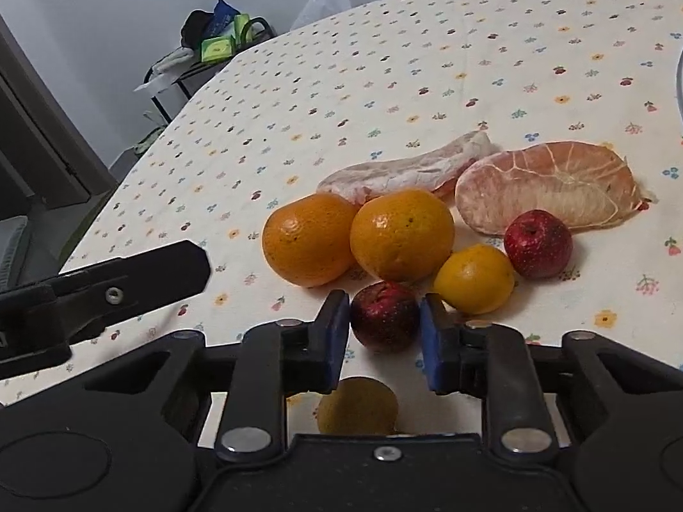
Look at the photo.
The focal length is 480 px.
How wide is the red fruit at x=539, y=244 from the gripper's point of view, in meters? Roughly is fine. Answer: ~0.02 m.
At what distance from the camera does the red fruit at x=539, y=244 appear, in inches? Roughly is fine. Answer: ~6 in.
